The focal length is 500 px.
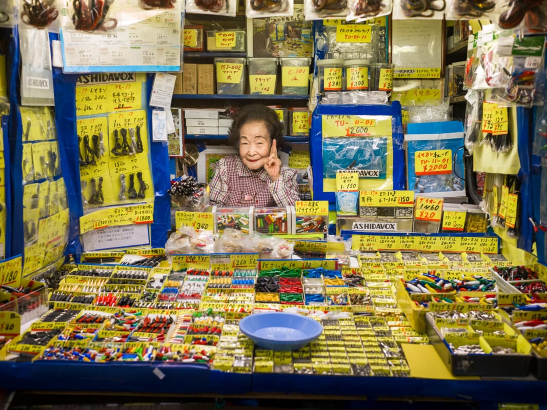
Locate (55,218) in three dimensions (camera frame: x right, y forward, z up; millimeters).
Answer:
(-1409, 3245, -85)

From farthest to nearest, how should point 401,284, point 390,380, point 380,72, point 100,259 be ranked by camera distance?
point 380,72 → point 100,259 → point 401,284 → point 390,380

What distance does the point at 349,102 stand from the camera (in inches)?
170

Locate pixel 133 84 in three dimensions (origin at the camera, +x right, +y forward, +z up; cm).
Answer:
(-101, 363, 87)

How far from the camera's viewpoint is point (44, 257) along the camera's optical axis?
3111 mm

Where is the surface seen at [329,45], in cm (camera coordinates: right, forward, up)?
(52, 458, 145)

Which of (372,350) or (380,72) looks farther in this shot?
(380,72)

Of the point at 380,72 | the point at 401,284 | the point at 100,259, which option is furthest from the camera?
the point at 380,72

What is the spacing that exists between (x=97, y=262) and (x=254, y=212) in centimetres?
114

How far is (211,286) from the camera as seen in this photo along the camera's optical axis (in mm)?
2927

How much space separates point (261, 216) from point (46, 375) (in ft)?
6.14

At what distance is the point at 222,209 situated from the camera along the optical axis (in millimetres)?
3747

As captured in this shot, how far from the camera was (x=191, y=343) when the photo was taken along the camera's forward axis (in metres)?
2.33

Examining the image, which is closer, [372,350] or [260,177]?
[372,350]

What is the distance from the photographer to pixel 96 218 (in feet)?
11.7

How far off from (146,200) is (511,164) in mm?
2551

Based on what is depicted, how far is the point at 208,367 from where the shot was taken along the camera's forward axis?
212cm

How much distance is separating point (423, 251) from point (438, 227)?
29 centimetres

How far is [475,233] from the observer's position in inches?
141

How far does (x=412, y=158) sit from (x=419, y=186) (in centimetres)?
26

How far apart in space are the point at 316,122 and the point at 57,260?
2313mm

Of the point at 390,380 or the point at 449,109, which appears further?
the point at 449,109

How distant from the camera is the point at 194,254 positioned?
10.6 feet
